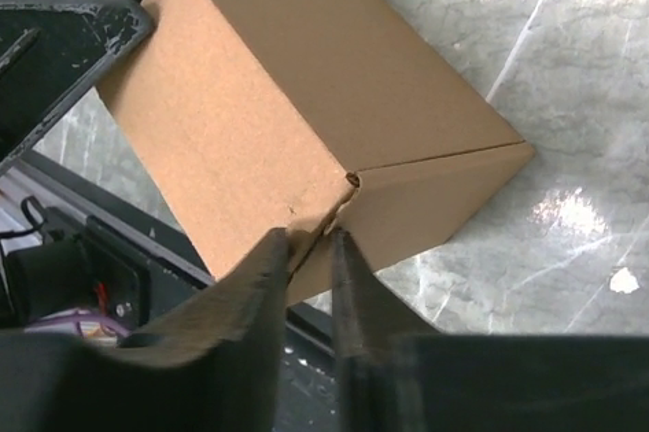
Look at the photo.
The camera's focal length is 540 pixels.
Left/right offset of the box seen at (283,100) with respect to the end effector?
0.007 metres to the left, more or less.
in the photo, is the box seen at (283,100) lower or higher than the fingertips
In the photo, the box seen at (283,100) appears higher than the fingertips.
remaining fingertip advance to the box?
Roughly 0.028 metres.
